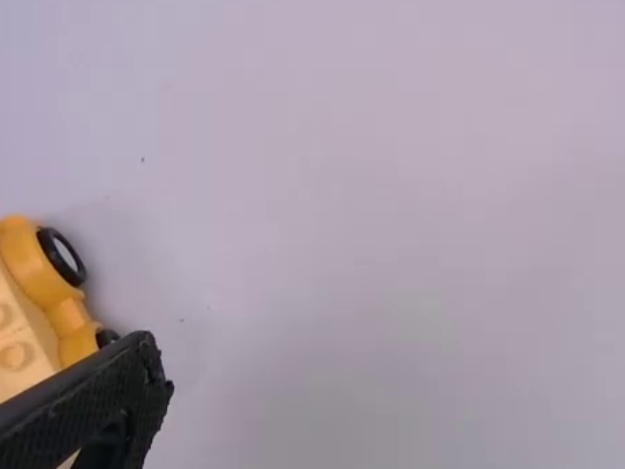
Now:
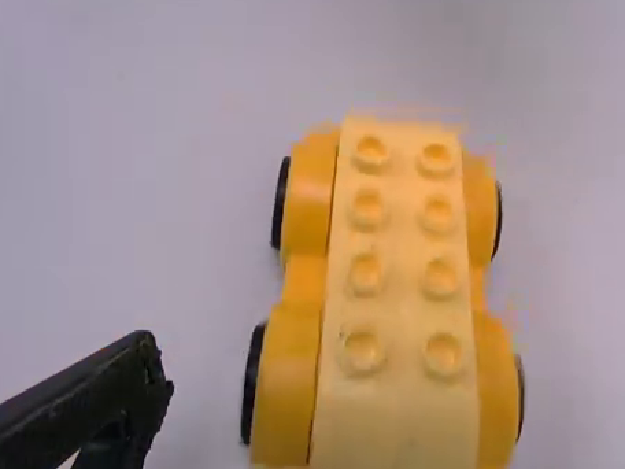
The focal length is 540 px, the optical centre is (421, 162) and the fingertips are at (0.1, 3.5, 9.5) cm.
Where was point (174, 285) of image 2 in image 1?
out of view
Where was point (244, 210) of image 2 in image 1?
out of view
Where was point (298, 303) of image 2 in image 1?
out of view
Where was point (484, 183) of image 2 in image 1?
[23, 241]
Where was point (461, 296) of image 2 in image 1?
[34, 354]
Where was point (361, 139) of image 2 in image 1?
out of view
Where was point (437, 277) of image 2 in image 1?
[12, 353]
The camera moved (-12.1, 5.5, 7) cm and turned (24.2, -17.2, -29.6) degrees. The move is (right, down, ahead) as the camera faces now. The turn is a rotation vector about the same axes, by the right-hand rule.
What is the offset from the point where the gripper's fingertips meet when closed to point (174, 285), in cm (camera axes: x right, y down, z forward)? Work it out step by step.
Same point in image 1: out of view, so can't triangulate
Estimated depth ≈ 14.5 cm
Right of the camera = (x - centre x) × depth / focal length = (174 - 421) × 14.5 / 540 = -6.6 cm
Down from the camera = (y - centre y) × depth / focal length = (285 - 162) × 14.5 / 540 = 3.3 cm
From the fingertips = (right, down, depth) - fingertips = (-6.6, 3.3, 14.5) - (0.1, 3.5, 9.5) = (-6.7, -0.2, 5.0) cm
Would closing now pinch that exact spot? no
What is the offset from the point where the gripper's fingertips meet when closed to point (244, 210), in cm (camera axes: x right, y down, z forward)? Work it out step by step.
Same point in image 1: out of view, so can't triangulate
Estimated depth ≈ 16.2 cm
Right of the camera = (x - centre x) × depth / focal length = (244 - 421) × 16.2 / 540 = -5.3 cm
Down from the camera = (y - centre y) × depth / focal length = (210 - 162) × 16.2 / 540 = 1.4 cm
From the fingertips = (right, down, depth) - fingertips = (-5.3, 1.4, 16.2) - (0.1, 3.5, 9.5) = (-5.4, -2.1, 6.7) cm
Would closing now pinch that exact spot? no
